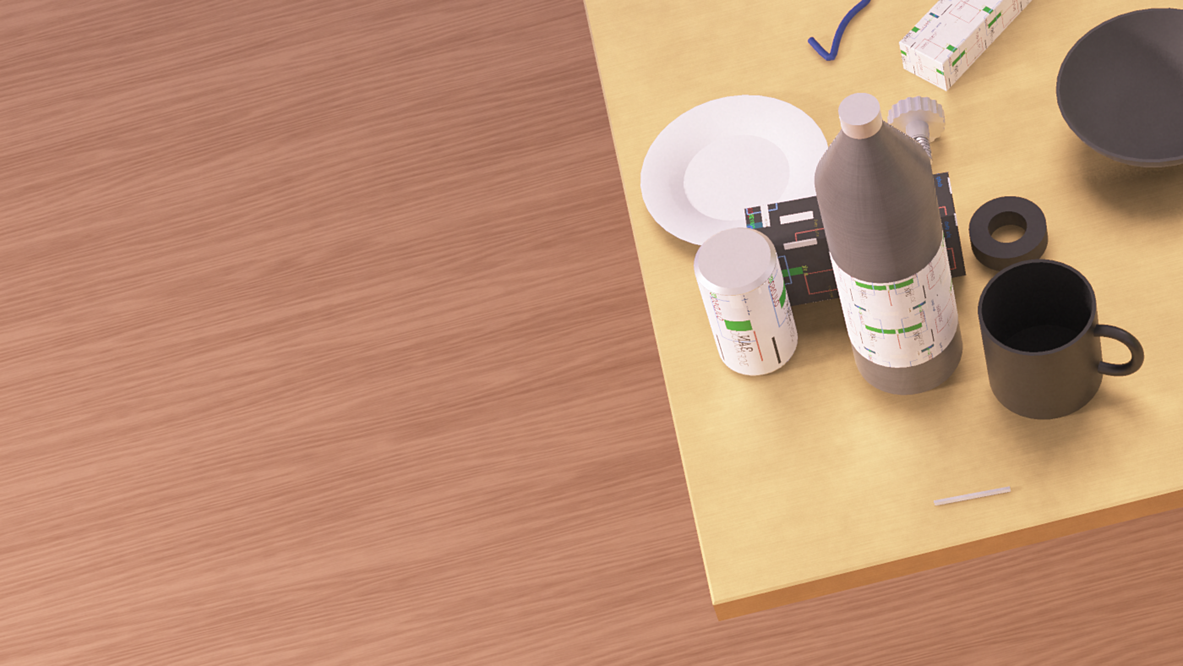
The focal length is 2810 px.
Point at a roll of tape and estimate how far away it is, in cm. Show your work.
Pixel: (1000, 217)
Opposite edges: (971, 242), (1045, 219)
Apparent size = √((1045 − 971)² + (242 − 219)²) = 77 px
True size ≈ 6.3 cm
Depth = focal length × true size ÷ apparent size = 2810 × 6.3 ÷ 77 = 229.9 cm
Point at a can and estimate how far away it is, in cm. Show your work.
Pixel: (746, 301)
Opposite edges: (706, 312), (786, 290)
Apparent size = √((786 − 706)² + (312 − 290)²) = 83 px
True size ≈ 6.6 cm
Depth = focal length × true size ÷ apparent size = 2810 × 6.6 ÷ 83 = 223.4 cm
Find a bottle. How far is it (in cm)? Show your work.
Pixel: (888, 252)
Opposite edges: (830, 253), (942, 233)
Apparent size = √((942 − 830)² + (253 − 233)²) = 114 px
True size ≈ 8.6 cm
Depth = focal length × true size ÷ apparent size = 2810 × 8.6 ÷ 114 = 212.0 cm
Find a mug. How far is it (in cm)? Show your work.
Pixel: (1047, 340)
Opposite edges: (1002, 270), (1089, 401)
Apparent size = √((1089 − 1002)² + (401 − 270)²) = 157 px
True size ≈ 12.4 cm
Depth = focal length × true size ÷ apparent size = 2810 × 12.4 ÷ 157 = 221.9 cm
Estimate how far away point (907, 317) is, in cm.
216.6
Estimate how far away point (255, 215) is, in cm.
363.1
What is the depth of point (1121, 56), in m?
2.378
